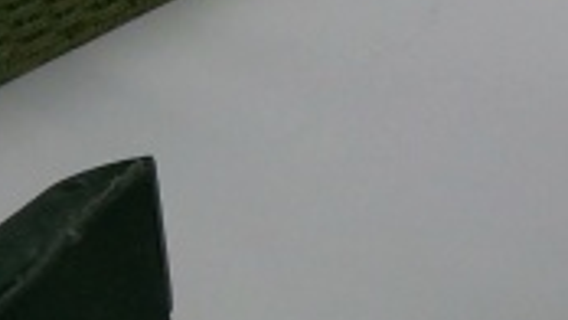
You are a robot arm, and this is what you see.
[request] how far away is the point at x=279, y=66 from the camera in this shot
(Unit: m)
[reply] about 0.425 m
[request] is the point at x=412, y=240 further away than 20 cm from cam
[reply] yes
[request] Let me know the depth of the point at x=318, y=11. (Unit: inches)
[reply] about 18.5 in
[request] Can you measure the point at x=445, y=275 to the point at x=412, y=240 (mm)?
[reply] about 25 mm
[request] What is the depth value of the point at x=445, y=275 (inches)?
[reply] about 10.9 in
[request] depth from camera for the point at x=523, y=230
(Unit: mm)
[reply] about 285 mm
